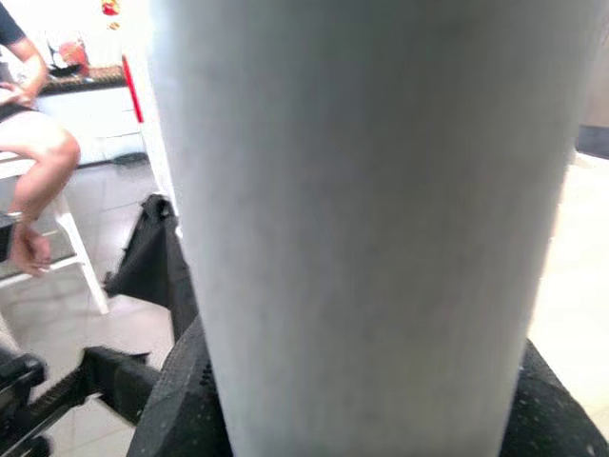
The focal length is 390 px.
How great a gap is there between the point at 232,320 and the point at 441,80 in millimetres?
40

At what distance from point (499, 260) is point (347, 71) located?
28 mm

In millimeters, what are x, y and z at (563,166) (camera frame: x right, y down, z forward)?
(31, -7, 46)

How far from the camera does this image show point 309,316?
0.048 m

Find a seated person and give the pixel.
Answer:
(34, 144)

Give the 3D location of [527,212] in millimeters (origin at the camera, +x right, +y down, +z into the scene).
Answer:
(26, -1, 45)

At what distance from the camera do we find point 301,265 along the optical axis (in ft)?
0.150

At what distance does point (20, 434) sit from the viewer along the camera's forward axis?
0.566ft

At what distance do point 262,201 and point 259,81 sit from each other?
13mm

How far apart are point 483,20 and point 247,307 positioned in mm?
42

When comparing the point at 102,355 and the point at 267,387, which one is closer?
the point at 267,387

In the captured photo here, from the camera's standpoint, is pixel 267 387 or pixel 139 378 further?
pixel 139 378

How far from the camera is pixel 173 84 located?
0.045 m

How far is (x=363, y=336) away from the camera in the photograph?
1.91 inches

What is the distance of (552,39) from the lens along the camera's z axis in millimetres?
37

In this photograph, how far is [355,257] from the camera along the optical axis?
4.4 centimetres

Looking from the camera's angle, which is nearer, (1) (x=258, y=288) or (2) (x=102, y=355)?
(1) (x=258, y=288)

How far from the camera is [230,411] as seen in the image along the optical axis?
0.062m
